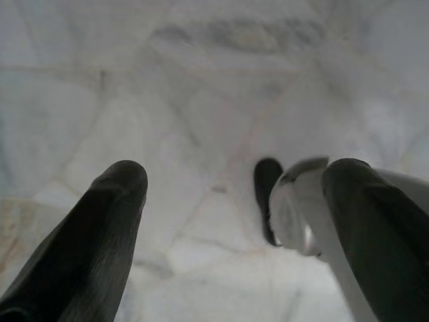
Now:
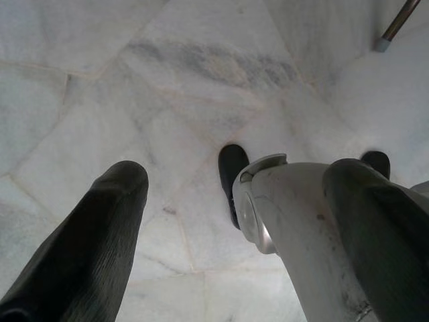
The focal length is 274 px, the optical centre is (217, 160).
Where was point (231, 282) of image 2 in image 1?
[293, 254]
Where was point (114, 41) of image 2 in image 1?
[141, 29]
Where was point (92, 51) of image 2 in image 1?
[120, 43]
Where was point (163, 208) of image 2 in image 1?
[213, 188]
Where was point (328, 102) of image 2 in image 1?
[363, 53]
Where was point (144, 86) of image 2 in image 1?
[176, 69]
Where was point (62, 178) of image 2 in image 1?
hidden
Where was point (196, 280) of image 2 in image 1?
[257, 258]
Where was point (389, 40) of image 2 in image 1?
out of view
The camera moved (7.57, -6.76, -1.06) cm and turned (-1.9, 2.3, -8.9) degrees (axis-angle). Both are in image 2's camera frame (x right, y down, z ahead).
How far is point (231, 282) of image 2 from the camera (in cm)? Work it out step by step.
In image 1: (293, 254)
Lens distortion: small
With the camera's turn undone = (293, 254) rotated by (1.9, -2.3, 8.9) degrees = (266, 253)
Disparity in x = 266 - 231 = 35 px
Pixels from centre = 266 - 217 = 49 px
Depth = (focal length * move right - pixels from centre * move ahead) / disparity = (274 * 7.57 - 49 * (-1.06)) / 35 = (2074.18 - (-51.94)) / 35 = 2126.12 / 35 = 60.7 cm
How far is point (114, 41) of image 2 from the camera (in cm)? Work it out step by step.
In image 1: (141, 29)
Lens distortion: small
With the camera's turn undone = (141, 29) rotated by (1.9, -2.3, 8.9) degrees = (150, 5)
Disparity in x = 150 - 114 = 36 px
Pixels from centre = 150 - 217 = -67 px
Depth = (focal length * move right - pixels from centre * move ahead) / disparity = (274 * 7.57 - (-67) * (-1.06)) / 36 = (2074.18 - 71.02) / 36 = 2003.16 / 36 = 55.6 cm
